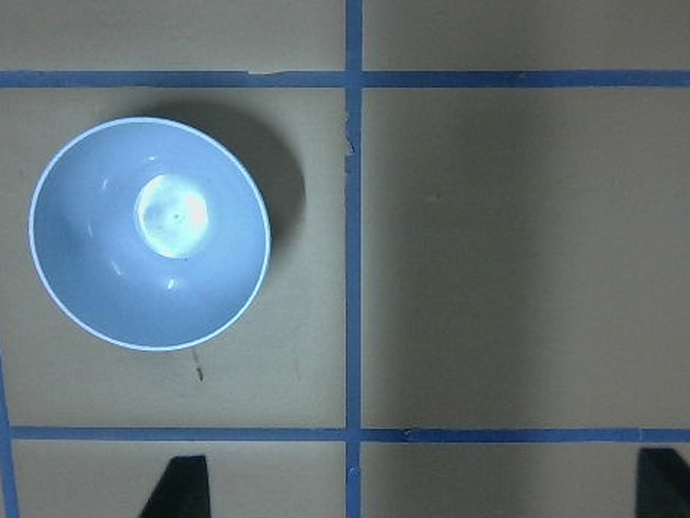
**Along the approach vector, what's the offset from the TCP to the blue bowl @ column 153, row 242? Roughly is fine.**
29 centimetres.

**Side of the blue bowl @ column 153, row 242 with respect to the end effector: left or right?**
Left.

